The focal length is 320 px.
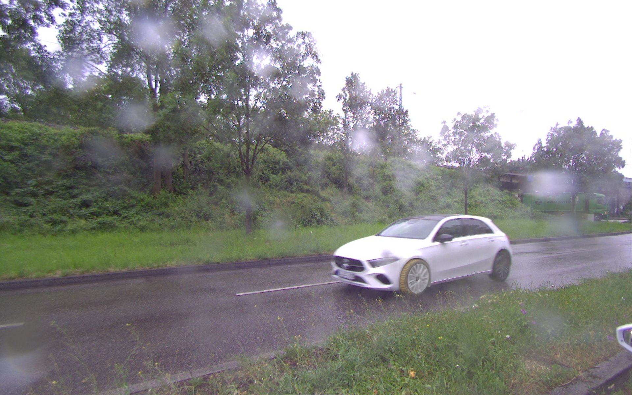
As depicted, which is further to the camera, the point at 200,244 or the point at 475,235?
the point at 200,244

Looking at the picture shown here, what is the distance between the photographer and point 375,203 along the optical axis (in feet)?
75.8

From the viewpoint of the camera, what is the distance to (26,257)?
7.85 meters

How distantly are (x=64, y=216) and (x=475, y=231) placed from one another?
49.2ft

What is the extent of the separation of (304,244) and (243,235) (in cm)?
325

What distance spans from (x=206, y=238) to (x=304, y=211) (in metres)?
6.76

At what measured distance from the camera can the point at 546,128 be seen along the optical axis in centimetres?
3018

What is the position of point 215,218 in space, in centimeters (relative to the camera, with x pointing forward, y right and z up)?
(1589, -503, -87)

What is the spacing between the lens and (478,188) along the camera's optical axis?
33596mm

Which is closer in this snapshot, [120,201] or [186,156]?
[120,201]

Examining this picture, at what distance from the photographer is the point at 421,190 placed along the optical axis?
2740 cm

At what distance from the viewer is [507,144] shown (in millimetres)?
19699

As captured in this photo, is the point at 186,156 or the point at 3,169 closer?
the point at 3,169

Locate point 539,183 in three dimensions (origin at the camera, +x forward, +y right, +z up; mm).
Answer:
(31002, 21112, 1531)

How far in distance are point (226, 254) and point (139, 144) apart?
1409cm

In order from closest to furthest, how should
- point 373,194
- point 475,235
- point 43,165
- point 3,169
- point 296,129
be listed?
point 475,235, point 296,129, point 3,169, point 43,165, point 373,194

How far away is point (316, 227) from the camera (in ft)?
51.1

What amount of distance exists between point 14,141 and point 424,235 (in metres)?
20.4

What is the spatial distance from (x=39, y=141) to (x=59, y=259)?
13.8 m

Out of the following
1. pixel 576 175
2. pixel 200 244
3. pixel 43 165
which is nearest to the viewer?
pixel 200 244

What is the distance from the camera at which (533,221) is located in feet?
78.7

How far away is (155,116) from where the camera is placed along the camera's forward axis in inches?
434

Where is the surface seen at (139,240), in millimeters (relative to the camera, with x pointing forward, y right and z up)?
(11140, -6165, -1354)
